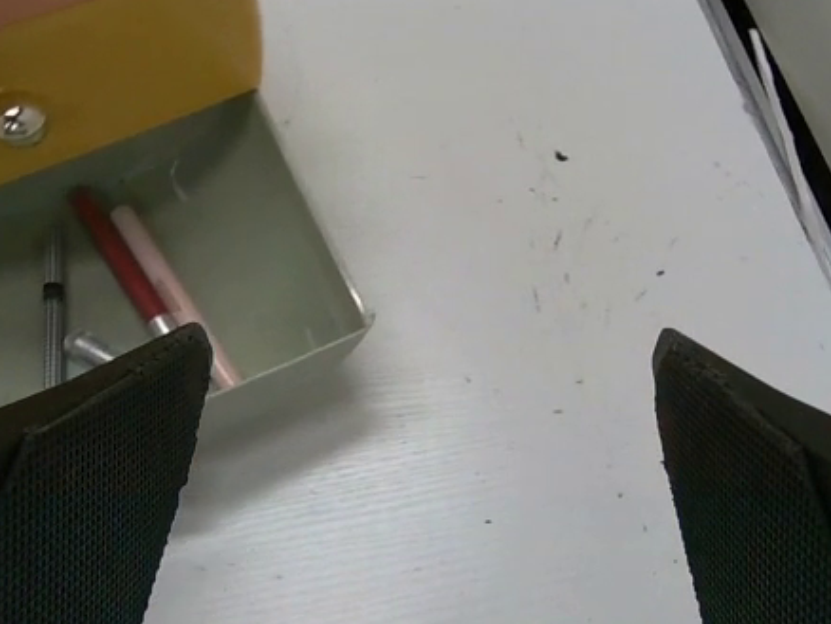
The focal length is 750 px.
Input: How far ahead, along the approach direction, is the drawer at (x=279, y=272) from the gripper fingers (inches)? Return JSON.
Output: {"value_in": 6.2}
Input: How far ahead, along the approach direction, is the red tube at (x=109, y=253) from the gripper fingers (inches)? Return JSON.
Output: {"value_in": 6.8}
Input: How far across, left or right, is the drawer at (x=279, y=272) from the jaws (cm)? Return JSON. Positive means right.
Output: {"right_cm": -8.8}
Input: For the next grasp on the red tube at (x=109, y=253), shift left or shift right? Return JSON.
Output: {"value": "left"}
